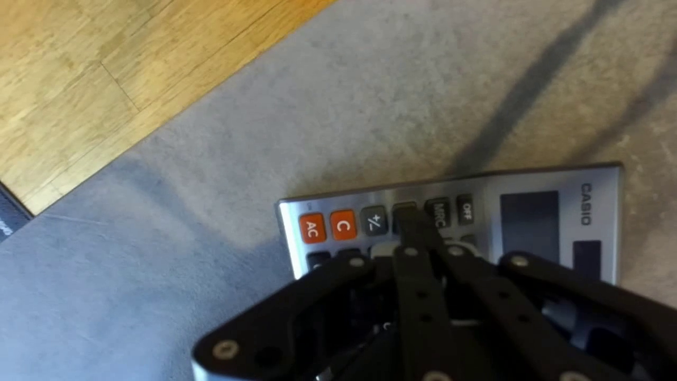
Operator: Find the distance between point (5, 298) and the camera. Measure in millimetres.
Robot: 203 millimeters
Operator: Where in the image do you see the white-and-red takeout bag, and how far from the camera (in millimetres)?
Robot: Not in this picture
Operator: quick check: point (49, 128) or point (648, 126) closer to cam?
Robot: Point (648, 126)
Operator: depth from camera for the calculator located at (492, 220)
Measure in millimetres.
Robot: 171 millimeters
